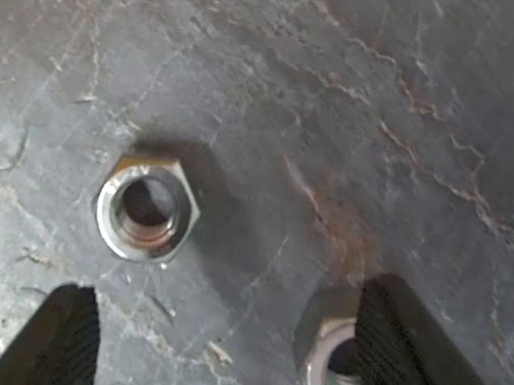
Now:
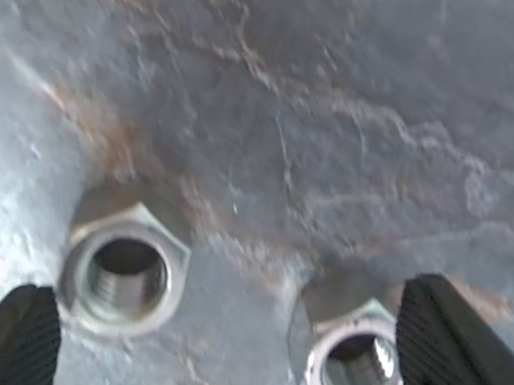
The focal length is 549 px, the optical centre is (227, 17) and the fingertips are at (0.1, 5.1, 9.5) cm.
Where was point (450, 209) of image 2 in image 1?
out of view
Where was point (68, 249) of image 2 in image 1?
[308, 337]
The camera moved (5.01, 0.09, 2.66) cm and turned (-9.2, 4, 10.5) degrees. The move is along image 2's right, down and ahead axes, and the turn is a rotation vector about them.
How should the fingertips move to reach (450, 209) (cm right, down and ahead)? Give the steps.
In image 1: out of view, so can't triangulate
Depth ≈ 12.2 cm
Right of the camera ≈ 5.0 cm
Down from the camera ≈ 4.0 cm
Offset = (right, down, depth) - fingertips = (5.0, 4.0, 12.2) - (0.1, 5.1, 9.5) = (4.9, -1.1, 2.7) cm
Would closing now pinch that exact spot? no
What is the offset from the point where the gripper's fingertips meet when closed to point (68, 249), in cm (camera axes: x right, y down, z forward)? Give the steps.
In image 1: (308, 337)
Lens distortion: small
With the camera's turn undone = (308, 337) rotated by (9.2, -4, -10.5) degrees = (309, 211)
Parallax in x = 309 - 68 = 241 px
Pixels from centre = 309 - 227 = 82 px
Depth = (focal length * move right - pixels from centre * move ahead) / parallax = (549 * 5.01 - 82 * 2.66) / 241 = (2750.49 - 218.12) / 241 = 2532.37 / 241 = 10.5 cm
Right of the camera ≈ -3.0 cm
Down from the camera ≈ 4.2 cm
Offset = (right, down, depth) - fingertips = (-3.0, 4.2, 10.5) - (0.1, 5.1, 9.5) = (-3.1, -0.9, 1.0) cm
Would closing now pinch that exact spot? maybe
